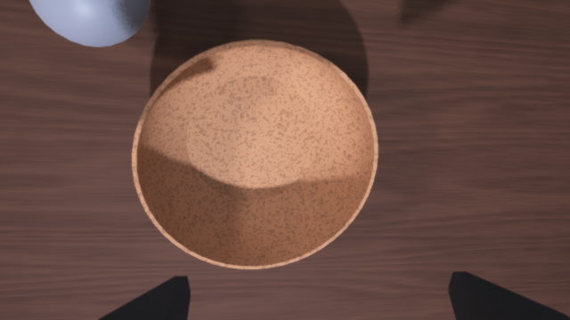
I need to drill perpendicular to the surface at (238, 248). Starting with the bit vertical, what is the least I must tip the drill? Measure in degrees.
78°
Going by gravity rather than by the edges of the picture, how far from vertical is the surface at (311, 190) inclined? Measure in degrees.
46°
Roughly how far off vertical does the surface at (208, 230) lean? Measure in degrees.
24°
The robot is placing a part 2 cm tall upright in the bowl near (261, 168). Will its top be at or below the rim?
yep
